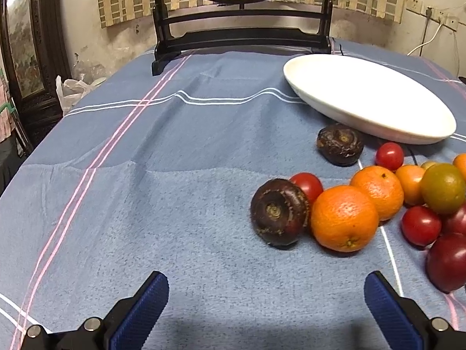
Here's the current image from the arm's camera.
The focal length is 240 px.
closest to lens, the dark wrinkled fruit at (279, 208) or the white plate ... the dark wrinkled fruit
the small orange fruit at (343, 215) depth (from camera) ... 0.133 m
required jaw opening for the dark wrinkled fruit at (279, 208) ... 0.040 m
